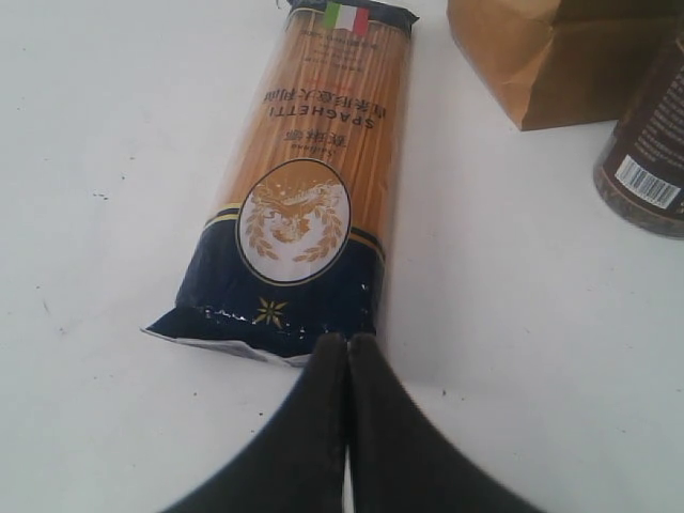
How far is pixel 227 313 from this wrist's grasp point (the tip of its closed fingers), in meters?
0.11

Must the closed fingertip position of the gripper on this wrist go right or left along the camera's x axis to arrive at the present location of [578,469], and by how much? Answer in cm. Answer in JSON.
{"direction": "right", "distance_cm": 9.1}

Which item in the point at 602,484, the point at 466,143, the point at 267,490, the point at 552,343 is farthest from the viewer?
the point at 466,143

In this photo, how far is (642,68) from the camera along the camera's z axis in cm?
31.0

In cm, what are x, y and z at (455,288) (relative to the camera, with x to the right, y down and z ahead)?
(5.6, 2.7, 25.8)

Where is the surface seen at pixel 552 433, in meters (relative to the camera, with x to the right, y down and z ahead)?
(0.085, 0.082, 0.215)

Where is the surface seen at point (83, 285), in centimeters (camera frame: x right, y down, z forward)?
(-12.2, 2.5, 25.1)

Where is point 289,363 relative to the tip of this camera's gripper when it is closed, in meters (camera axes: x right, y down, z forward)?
(-0.024, 0.023, 0.100)

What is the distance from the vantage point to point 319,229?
0.814 feet

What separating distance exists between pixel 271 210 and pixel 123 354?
0.299ft

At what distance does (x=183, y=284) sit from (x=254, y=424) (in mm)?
67

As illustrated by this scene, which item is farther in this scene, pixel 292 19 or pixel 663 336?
pixel 292 19

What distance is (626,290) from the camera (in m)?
0.26

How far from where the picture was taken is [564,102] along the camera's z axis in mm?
321

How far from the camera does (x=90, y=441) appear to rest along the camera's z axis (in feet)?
0.68

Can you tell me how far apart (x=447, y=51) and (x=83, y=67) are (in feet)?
0.83

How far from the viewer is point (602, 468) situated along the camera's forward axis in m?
0.21

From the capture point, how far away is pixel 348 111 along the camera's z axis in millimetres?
299

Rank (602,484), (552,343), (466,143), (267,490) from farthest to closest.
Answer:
(466,143) > (552,343) > (602,484) > (267,490)

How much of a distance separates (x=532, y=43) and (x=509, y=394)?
193mm

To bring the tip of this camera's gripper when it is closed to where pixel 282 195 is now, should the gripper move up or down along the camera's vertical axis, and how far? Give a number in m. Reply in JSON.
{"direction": "up", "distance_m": 0.050}

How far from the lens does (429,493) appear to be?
0.06m

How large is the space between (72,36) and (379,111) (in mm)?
239

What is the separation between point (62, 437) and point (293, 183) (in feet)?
0.48

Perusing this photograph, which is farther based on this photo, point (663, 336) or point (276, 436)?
point (663, 336)

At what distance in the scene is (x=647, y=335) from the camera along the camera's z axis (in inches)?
9.70
